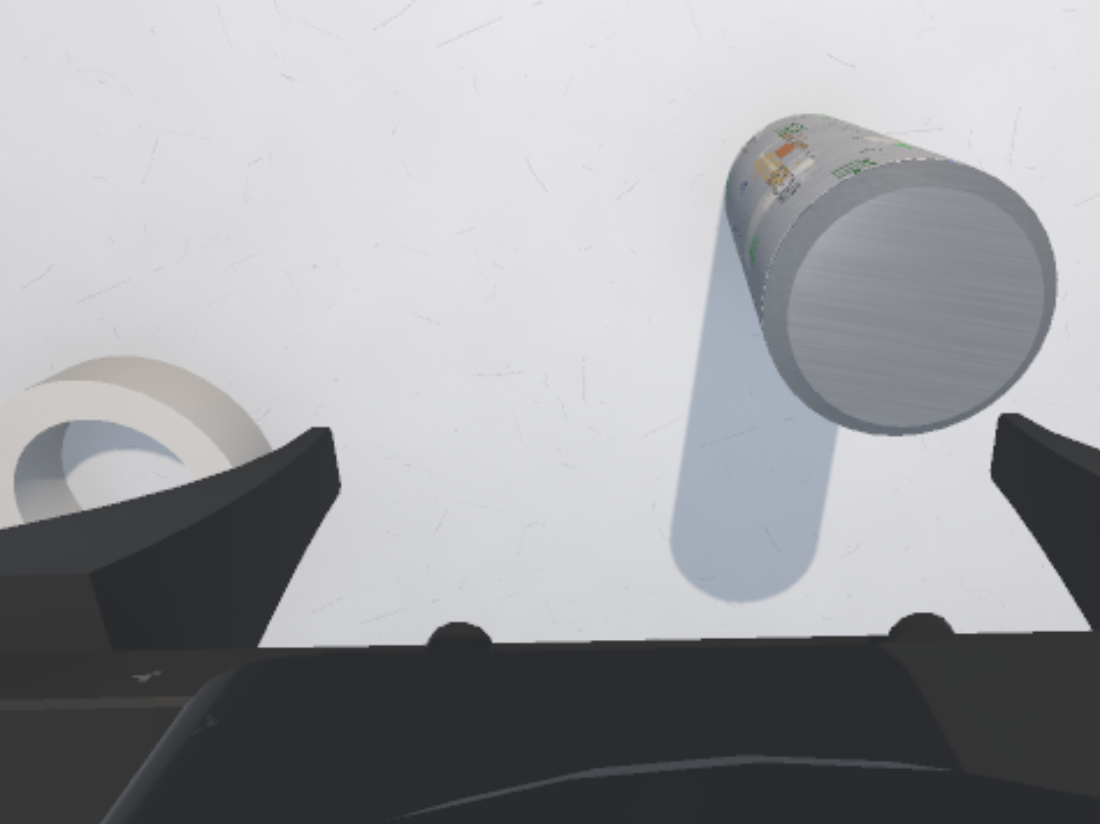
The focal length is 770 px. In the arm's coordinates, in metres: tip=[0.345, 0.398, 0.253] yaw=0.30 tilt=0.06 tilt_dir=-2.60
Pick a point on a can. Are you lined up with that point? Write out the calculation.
Can: at (887, 275)
Spot straight below the gripper: (673, 221)
Error right in the picture ≈ 0.039 m
Error up in the picture ≈ 0.016 m (as if seen from straight overhead; perspective puts the point's pixel below the landing spot)
Picture right, in the arm's axes = (cos(yaw), sin(yaw)) = (cos(0.30), sin(0.30)) = (0.955, 0.296)
Picture up, in the arm's axes = (-sin(yaw), cos(yaw)) = (-0.296, 0.955)
Move = error right × picture right + error up × picture up = 0.039 × (0.955, 0.296) + 0.016 × (-0.296, 0.955) = (0.033, 0.027) m
New position = tip + move = (0.345, 0.398) + (0.033, 0.027) = (0.378, 0.425) m
Length of the move = √(0.033² + 0.027²) = 0.043 m
Lined up (within 0.02 m)? 0.043 ≥ 0.02, so no
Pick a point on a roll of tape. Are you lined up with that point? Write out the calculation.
Roll of tape: at (114, 393)
Spot straight below the gripper: (673, 221)
Error right in the picture ≈ -0.199 m
Error up in the picture ≈ -0.056 m
Picture right, in the arm's axes = (cos(yaw), sin(yaw)) = (cos(0.30), sin(0.30)) = (0.955, 0.296)
Picture up, in the arm's axes = (-sin(yaw), cos(yaw)) = (-0.296, 0.955)
Move = error right × picture right + error up × picture up = -0.199 × (0.955, 0.296) + (-0.056) × (-0.296, 0.955) = (-0.173, -0.112) m
New position = tip + move = (0.345, 0.398) + (-0.173, -0.112) = (0.172, 0.286) m
Length of the move = √((-0.173)² + (-0.112)²) = 0.206 m
Lined up (within 0.02 m)? 0.206 ≥ 0.02, so no
